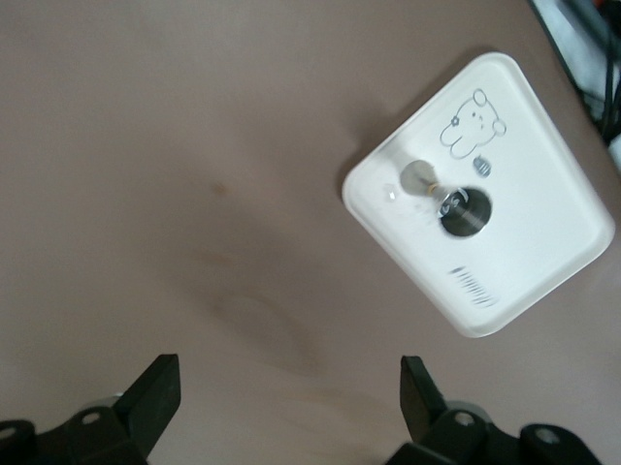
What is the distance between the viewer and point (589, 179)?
44.7 centimetres

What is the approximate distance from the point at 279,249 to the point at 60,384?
340 mm

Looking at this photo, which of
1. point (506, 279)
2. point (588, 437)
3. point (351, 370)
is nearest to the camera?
point (506, 279)

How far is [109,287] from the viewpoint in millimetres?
435

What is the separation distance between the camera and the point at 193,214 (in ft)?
1.35

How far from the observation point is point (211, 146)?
384 millimetres

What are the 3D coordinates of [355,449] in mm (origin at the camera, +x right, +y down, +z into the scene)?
(67, 341, 596)

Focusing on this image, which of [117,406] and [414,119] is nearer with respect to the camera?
[117,406]

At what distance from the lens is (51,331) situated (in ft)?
1.48

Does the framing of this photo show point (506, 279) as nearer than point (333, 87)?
No

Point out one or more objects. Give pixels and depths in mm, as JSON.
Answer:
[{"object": "white tray", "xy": [543, 243], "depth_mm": 475}]

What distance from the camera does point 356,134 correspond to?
395 millimetres

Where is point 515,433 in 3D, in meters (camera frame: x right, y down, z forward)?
(0.337, 0.328, 0.620)

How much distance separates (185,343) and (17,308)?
19.3 cm

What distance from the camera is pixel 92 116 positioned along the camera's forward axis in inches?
14.17

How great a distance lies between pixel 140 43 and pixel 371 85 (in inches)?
8.69

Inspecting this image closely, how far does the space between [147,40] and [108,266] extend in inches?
9.62

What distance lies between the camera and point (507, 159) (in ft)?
1.39
